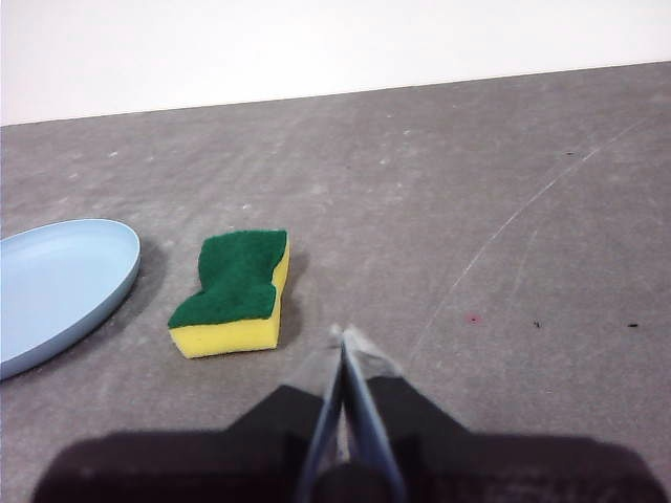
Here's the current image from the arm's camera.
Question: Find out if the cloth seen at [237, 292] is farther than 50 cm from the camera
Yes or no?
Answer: no

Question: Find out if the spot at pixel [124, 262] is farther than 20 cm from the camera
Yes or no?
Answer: yes

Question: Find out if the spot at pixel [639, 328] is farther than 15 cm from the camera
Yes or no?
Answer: yes

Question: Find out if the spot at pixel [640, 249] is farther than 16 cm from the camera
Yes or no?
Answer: yes

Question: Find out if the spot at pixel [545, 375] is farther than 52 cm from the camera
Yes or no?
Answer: no

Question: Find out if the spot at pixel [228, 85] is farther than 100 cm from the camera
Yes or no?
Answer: no

